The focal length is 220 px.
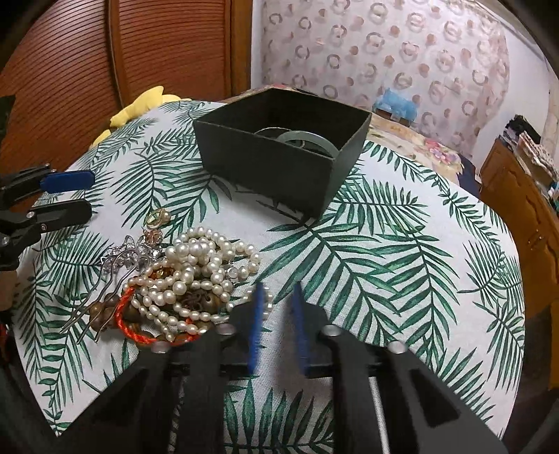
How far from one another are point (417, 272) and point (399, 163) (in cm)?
15.7

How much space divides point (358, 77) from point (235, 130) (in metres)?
1.99

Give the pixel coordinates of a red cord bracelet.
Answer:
(129, 321)

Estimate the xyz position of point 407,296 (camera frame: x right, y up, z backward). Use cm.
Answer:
(9.1, -4.3, -12.8)

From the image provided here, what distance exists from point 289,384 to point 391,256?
116mm

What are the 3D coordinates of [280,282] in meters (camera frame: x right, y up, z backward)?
(0.001, -0.030, -0.135)

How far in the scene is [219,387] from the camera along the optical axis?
5.0 cm

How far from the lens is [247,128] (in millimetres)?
222

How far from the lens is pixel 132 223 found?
16.1 centimetres

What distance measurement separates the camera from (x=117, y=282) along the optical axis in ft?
0.42

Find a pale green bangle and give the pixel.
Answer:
[309, 140]

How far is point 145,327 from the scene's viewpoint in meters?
0.11

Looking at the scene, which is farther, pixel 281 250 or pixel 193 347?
pixel 281 250

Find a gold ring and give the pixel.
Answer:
(157, 217)

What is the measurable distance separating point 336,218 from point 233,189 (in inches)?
3.68

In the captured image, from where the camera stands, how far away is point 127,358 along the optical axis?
9.5cm

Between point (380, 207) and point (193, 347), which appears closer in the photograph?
point (193, 347)

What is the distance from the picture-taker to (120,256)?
0.454 feet

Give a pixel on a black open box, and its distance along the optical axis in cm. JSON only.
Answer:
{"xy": [280, 154], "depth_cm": 13.8}

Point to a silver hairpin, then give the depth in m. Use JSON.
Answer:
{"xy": [129, 255], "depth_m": 0.141}

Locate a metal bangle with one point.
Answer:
(271, 132)

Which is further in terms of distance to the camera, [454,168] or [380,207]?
[454,168]

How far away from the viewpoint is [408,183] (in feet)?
0.68
